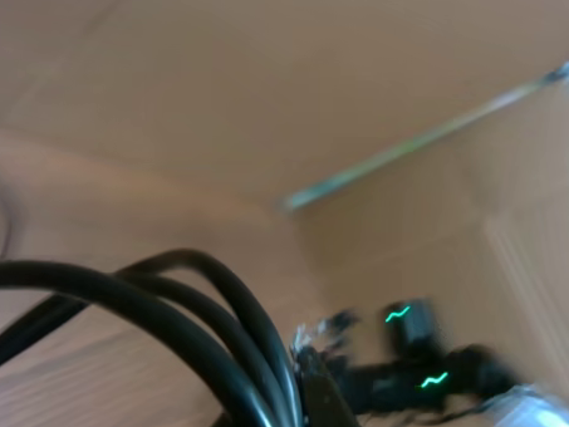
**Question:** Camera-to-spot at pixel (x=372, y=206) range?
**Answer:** 99.6cm.

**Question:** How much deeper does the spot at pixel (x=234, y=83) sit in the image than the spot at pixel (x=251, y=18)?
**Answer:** 9.2cm.

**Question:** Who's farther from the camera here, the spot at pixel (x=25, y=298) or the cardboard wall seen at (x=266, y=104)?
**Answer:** The cardboard wall seen at (x=266, y=104).

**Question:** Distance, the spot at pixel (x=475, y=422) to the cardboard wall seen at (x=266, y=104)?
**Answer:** 77.0cm.

